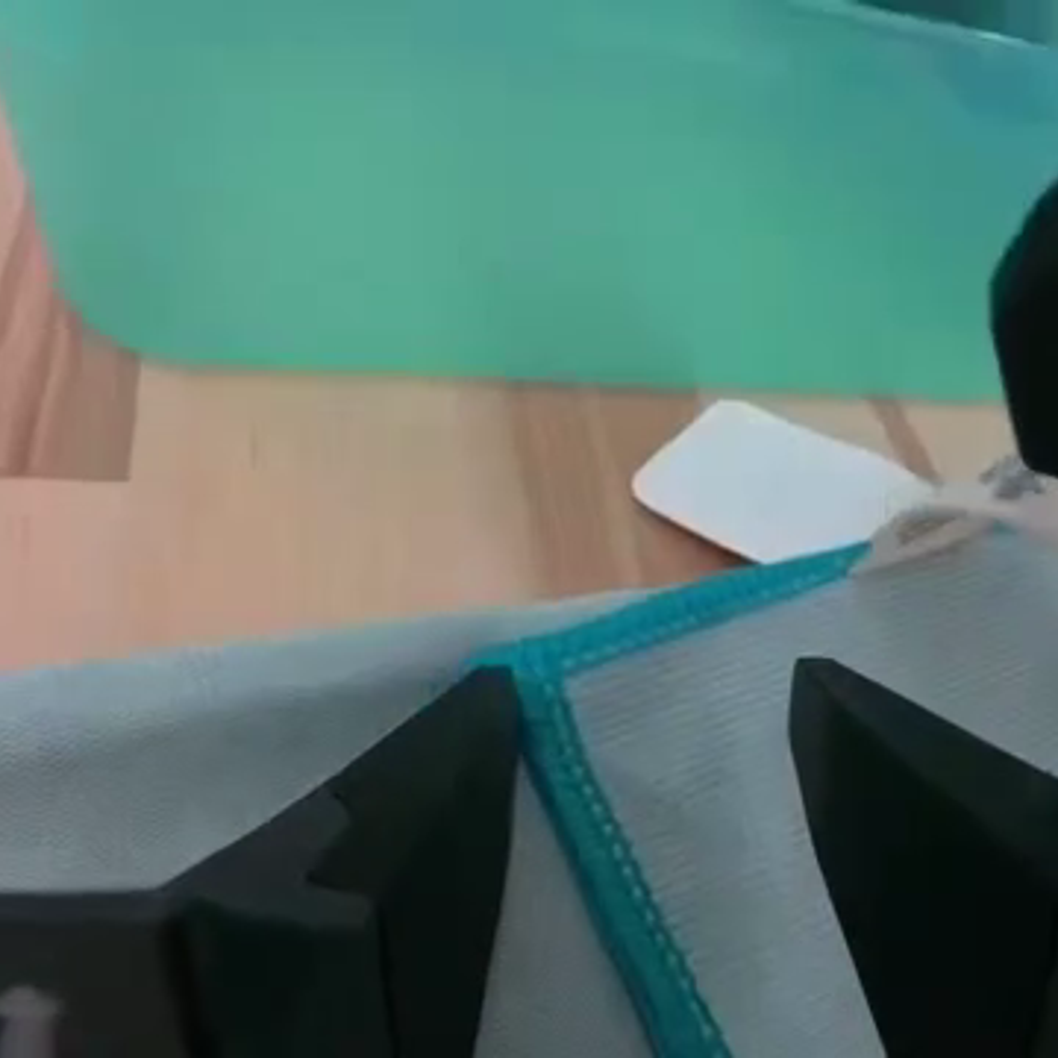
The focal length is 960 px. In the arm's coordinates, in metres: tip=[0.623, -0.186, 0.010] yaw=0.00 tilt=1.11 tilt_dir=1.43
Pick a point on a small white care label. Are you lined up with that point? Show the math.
Small white care label: pixel (783, 495)
Going straight down, the gripper lands at: (619, 749)
Gap right in the picture: about 0.026 m
Gap up in the picture: about 0.045 m
Picture right, in the arm's axes = (cos(yaw), sin(yaw)) = (cos(0.00), sin(0.00)) = (1.000, 0.000)
Picture up, in the arm's axes = (-sin(yaw), cos(yaw)) = (0.000, 1.000)
Move = gap right * picture right + gap up * picture up = 0.026 * (1.000, 0.000) + 0.045 * (0.000, 1.000) = (0.026, 0.045) m
Goal = tip + move = (0.623, -0.186) + (0.026, 0.045) = (0.649, -0.141) m
Distance to move = sqrt(0.026^2 + 0.045^2) = 0.052 m
Lined up (within 0.02 m)? 0.052 >= 0.02, so no
